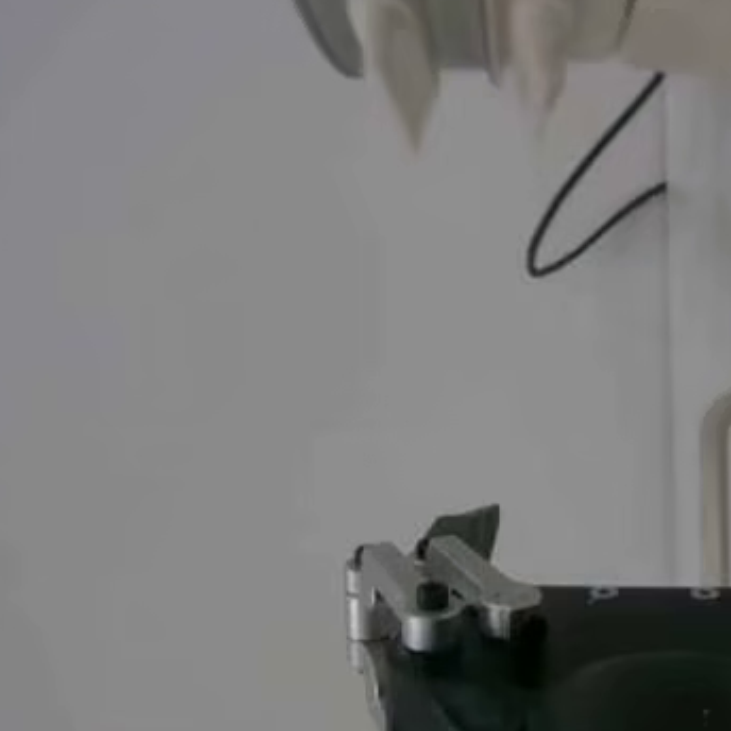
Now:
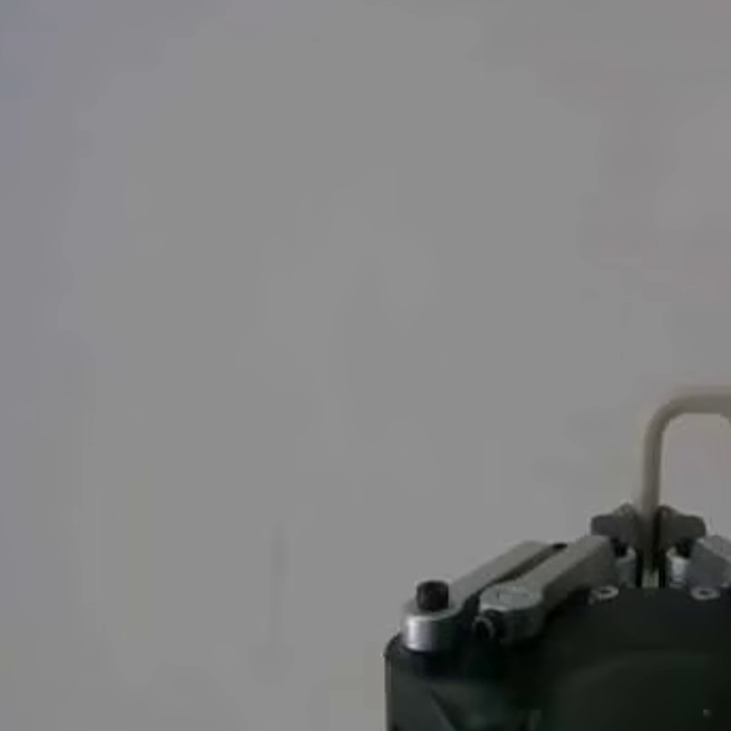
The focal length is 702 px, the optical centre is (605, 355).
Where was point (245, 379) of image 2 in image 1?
out of view
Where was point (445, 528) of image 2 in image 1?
[80, 339]
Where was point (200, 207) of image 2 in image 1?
out of view
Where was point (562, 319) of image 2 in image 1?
[198, 137]
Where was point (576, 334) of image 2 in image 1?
[214, 151]
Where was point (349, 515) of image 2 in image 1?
out of view
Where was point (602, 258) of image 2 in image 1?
[238, 81]
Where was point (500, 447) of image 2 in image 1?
[137, 258]
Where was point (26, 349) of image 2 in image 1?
out of view
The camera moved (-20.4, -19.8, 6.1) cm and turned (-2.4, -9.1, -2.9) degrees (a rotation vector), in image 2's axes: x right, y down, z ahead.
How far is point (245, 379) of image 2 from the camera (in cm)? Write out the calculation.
Same point in image 1: out of view, so can't triangulate
Depth ≈ 57.5 cm
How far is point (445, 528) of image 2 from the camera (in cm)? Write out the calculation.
Same point in image 1: (80, 339)
Lens distortion: small
With the camera's turn undone = (80, 339) rotated by (2.4, 9.1, 2.9) degrees = (238, 291)
Shift in y = 291 − 528 = -237 px
Pixels from centre = 291 − 355 = -64 px
Depth = (focal length × move down − pixels from centre × move ahead) ÷ shift = (702 × (-19.8) − (-64) × 6.1) ÷ (-237) = (-13899.6 − (-390.4)) ÷ (-237) = -13509.2 ÷ (-237) = 57.0 cm
